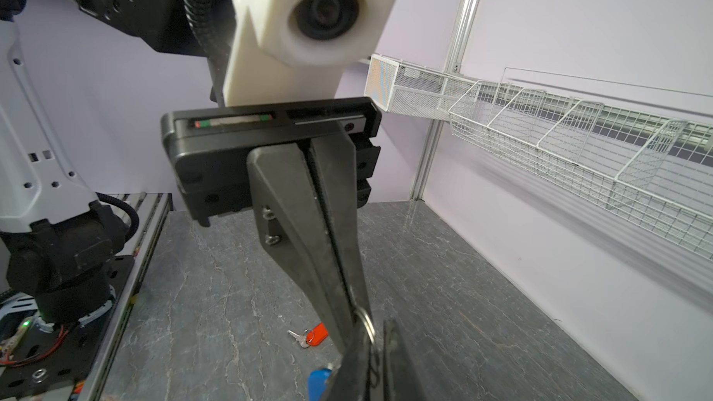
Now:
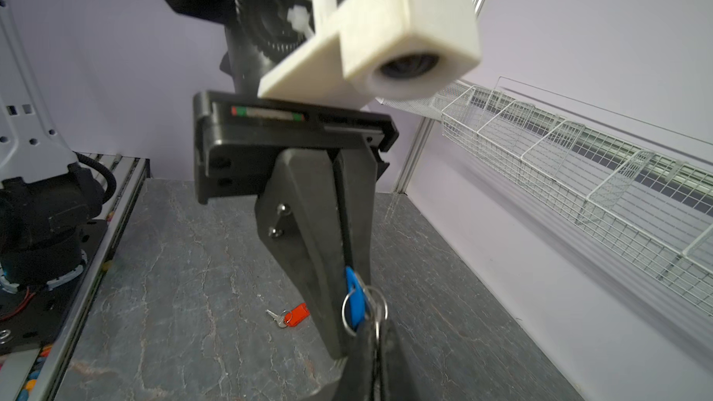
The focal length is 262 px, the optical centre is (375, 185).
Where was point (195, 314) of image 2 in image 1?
[218, 340]
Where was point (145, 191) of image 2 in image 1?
[168, 224]
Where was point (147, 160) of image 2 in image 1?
[170, 194]
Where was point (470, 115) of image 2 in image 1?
[479, 111]
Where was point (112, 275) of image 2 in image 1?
[139, 307]
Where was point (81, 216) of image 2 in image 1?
[105, 251]
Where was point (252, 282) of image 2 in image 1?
[273, 304]
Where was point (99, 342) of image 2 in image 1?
[128, 375]
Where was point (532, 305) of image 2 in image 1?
[570, 303]
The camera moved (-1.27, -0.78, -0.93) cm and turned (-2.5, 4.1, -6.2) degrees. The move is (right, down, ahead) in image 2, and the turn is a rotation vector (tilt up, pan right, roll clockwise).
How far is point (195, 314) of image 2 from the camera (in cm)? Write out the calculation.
Match in image 1: (218, 340)
Lens distortion: small, but non-square pixels can throw off triangulation
Depth ≈ 36.3 cm
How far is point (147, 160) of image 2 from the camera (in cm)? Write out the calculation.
Match in image 1: (170, 194)
Lens distortion: small
Corrected for the turn = (170, 194) rotated by (2.5, -4.1, 6.2) degrees = (139, 158)
Parallax in x = 139 − 147 = -8 px, too small to triangulate
Depth ≈ 60.8 cm
